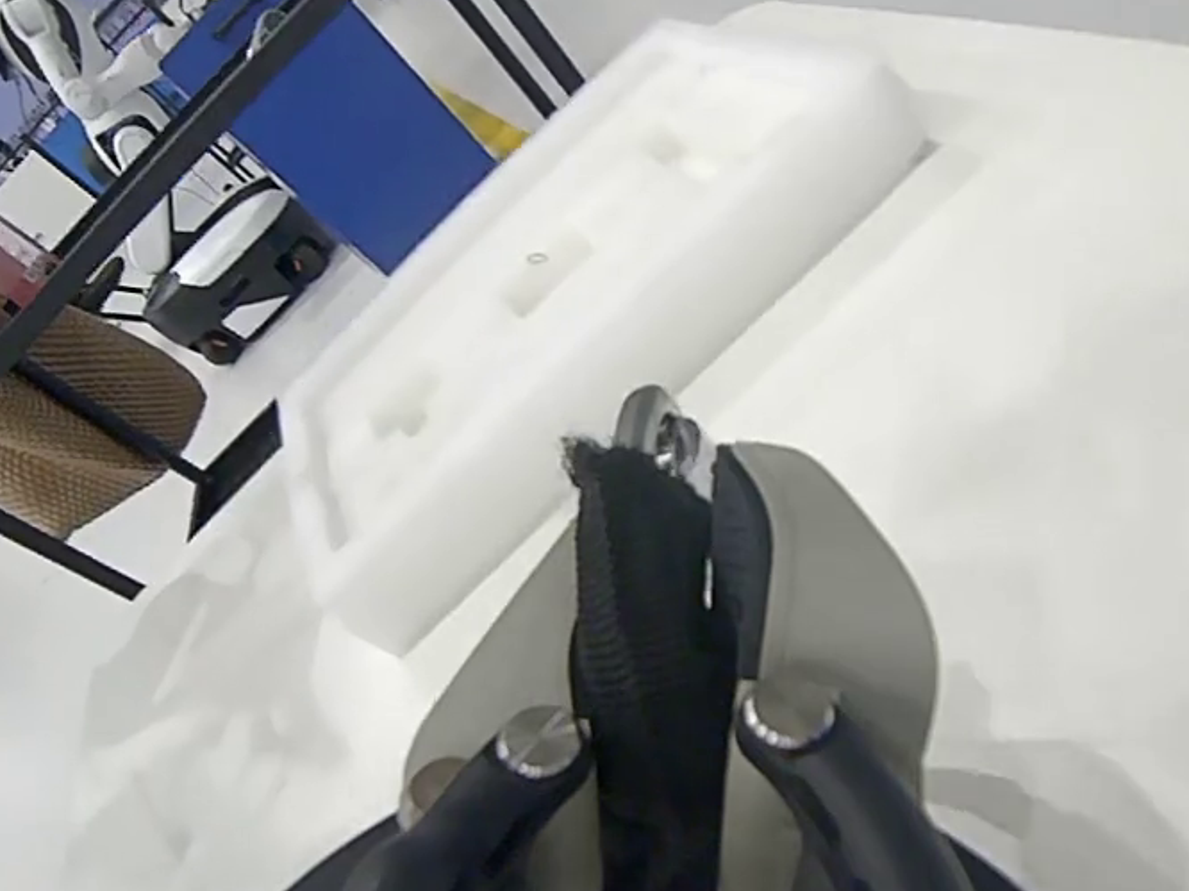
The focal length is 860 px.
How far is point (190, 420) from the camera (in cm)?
128.2
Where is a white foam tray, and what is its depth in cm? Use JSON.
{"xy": [757, 191], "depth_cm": 31.2}
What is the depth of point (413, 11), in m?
4.005
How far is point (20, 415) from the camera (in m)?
1.085
